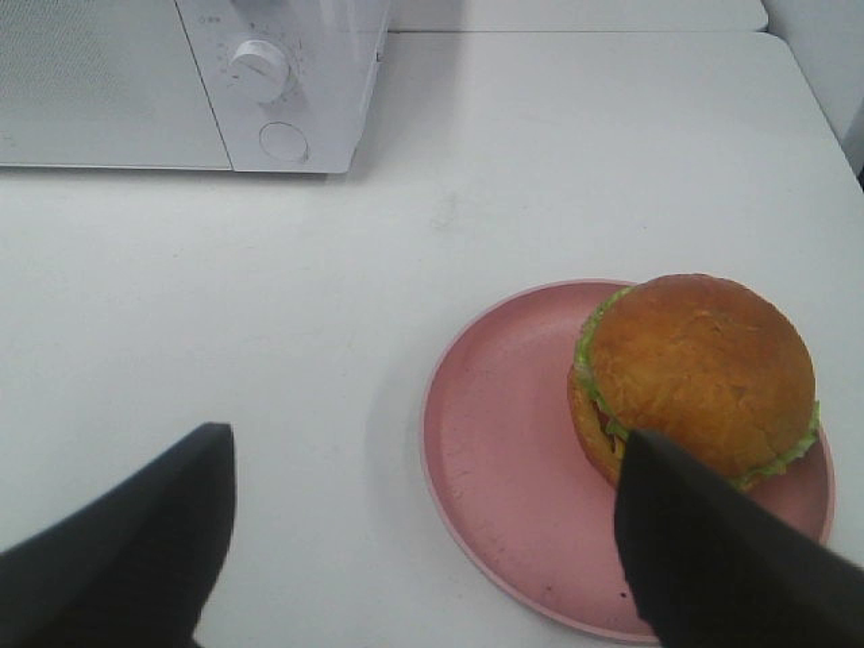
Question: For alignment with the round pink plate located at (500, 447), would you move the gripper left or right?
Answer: right

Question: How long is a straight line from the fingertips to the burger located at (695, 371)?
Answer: about 8.2 in

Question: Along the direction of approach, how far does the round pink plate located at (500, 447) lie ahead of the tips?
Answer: about 8.8 in

